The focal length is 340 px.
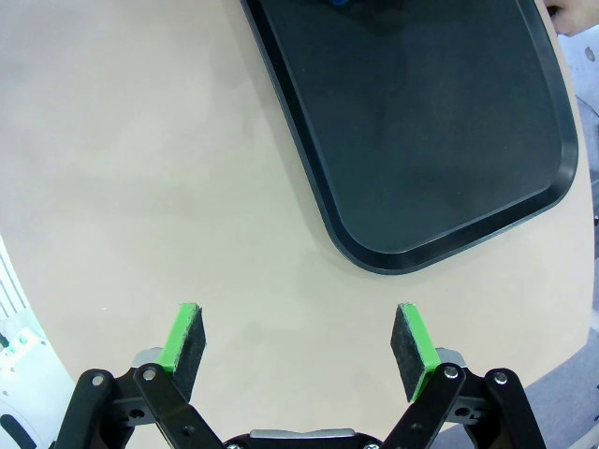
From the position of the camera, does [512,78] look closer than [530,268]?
Yes

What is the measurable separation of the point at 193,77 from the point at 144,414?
0.737 ft

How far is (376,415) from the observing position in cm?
30.8

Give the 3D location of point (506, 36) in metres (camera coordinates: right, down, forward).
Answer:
(0.186, -0.178, 0.227)

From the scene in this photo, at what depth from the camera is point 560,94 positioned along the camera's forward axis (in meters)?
0.236

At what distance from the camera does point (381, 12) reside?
8.68 inches

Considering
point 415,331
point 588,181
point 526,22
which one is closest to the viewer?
point 415,331

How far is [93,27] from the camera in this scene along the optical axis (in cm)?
20.9

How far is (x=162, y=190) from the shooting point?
0.246 m

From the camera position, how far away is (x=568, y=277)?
290mm

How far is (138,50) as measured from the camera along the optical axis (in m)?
0.218

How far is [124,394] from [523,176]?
1.067ft

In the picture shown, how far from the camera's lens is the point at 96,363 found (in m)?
0.278

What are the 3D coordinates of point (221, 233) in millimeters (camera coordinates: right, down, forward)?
(-61, 0, 256)

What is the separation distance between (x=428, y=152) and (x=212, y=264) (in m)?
0.192

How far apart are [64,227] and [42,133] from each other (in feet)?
0.287

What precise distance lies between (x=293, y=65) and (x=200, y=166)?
102 mm

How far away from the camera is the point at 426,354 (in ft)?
0.348

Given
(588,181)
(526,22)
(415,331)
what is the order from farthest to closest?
(588,181)
(526,22)
(415,331)

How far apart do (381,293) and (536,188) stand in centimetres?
17.9

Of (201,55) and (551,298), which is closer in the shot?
(201,55)

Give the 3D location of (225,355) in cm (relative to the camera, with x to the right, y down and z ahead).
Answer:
(-6.7, 10.8, 28.1)
